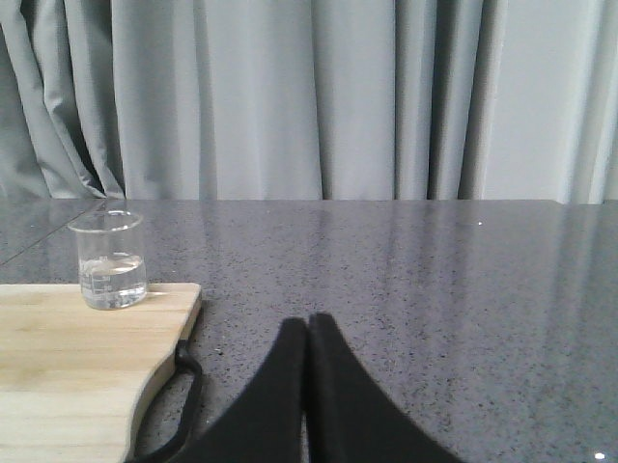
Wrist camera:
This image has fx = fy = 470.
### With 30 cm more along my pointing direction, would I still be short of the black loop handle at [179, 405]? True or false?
false

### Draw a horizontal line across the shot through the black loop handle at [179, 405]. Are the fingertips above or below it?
above

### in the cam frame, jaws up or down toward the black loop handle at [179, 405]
down

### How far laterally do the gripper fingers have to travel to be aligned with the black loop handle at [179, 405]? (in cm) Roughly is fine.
left 7 cm

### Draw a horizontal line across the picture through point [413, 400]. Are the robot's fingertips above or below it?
above

